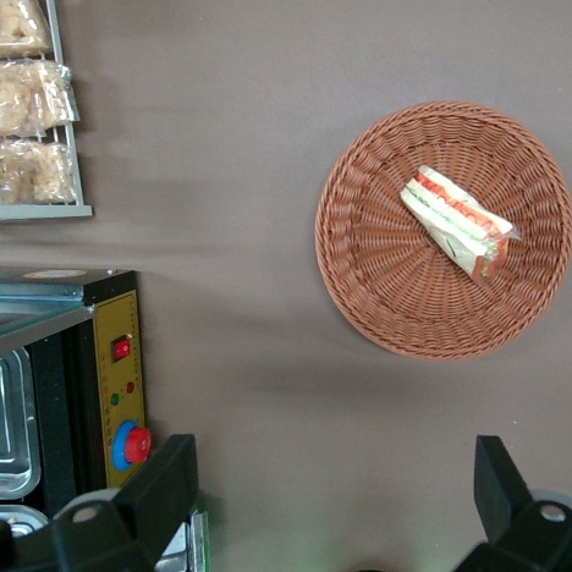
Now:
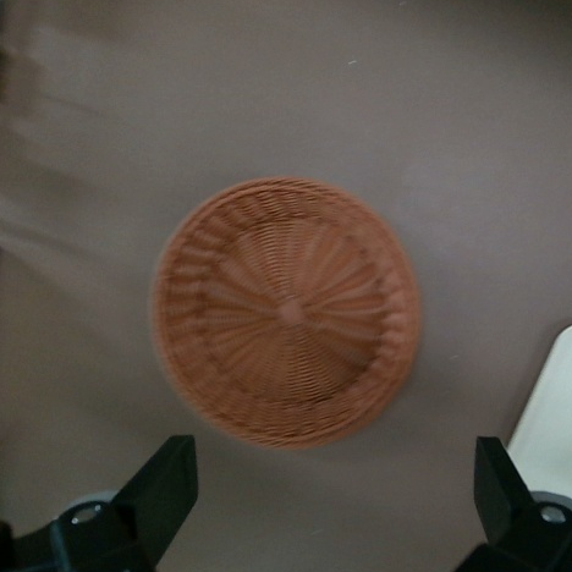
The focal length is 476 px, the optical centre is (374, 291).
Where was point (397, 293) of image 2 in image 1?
[538, 183]
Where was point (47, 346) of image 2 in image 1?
[218, 347]
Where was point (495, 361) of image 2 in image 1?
out of view
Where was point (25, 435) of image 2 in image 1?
[226, 433]
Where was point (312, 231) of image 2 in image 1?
[438, 154]
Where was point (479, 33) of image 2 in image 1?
out of view
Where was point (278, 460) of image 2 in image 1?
[464, 372]
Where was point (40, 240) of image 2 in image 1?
[177, 251]
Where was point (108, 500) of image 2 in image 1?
on the gripper
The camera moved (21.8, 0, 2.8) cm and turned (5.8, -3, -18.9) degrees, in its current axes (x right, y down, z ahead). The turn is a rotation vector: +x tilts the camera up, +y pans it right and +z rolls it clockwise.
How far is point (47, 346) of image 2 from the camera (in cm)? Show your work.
Same point in image 1: (218, 347)
Lens distortion: small
Corrected for the turn = (218, 347) rotated by (-5.8, 3, 18.9) degrees = (226, 345)
Parallax in x = 226 - 47 = 179 px
Pixels from centre = 226 - 374 = -148 px
Depth = (focal length * move right - pixels from centre * move ahead) / parallax = (476 * 21.8 - (-148) * 2.8) / 179 = (10376.8 - (-414.4)) / 179 = 10791.2 / 179 = 60.3 cm
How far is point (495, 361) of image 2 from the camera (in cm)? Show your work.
Same point in image 1: out of view, so can't triangulate
Depth by eye: about 55.4 cm
